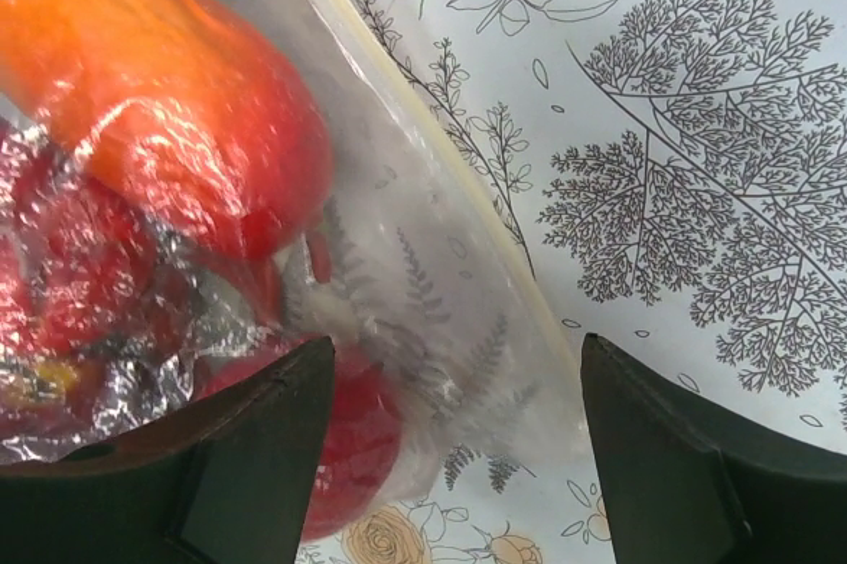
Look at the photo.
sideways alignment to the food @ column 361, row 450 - 31 mm to the left
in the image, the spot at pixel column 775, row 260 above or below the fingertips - above
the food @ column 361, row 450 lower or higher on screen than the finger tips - lower
